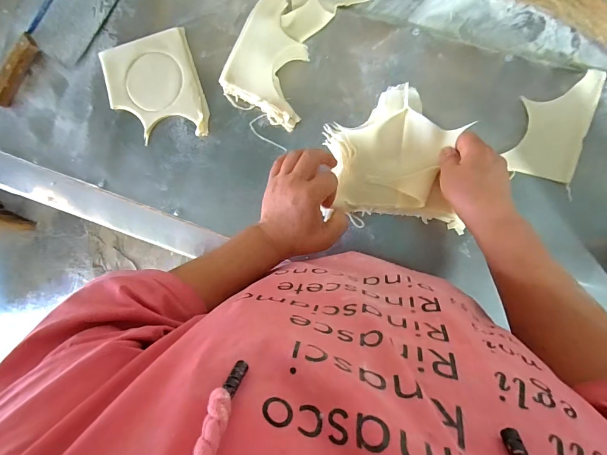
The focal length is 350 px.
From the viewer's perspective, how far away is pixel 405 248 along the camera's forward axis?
1.558ft

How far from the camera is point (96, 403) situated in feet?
0.60

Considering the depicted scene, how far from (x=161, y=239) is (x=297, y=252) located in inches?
9.95

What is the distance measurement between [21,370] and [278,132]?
384 mm

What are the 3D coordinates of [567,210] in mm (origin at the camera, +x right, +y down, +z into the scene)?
(322, -21, 454)

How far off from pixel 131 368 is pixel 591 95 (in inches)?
22.44

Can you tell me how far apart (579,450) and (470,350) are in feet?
0.21

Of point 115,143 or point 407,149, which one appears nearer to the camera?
point 407,149

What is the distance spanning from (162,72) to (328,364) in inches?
18.56

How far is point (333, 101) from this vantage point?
1.576 feet

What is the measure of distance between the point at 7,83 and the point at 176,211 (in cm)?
33.3

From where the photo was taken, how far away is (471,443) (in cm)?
17.3

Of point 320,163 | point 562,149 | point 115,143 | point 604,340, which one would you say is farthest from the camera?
point 115,143

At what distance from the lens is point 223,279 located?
0.36 m

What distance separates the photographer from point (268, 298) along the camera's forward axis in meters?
0.28

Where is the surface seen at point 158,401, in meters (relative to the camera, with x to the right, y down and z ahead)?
(-0.075, 0.089, 0.172)

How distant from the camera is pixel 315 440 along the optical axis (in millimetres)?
164

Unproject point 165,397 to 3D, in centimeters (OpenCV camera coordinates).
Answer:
(-7.2, 8.8, 17.3)

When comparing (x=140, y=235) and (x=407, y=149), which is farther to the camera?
(x=140, y=235)

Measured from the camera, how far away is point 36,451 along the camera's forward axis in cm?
15.0

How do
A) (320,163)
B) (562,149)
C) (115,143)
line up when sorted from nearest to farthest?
1. (320,163)
2. (562,149)
3. (115,143)

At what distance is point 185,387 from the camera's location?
177 mm

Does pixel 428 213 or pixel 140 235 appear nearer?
pixel 428 213
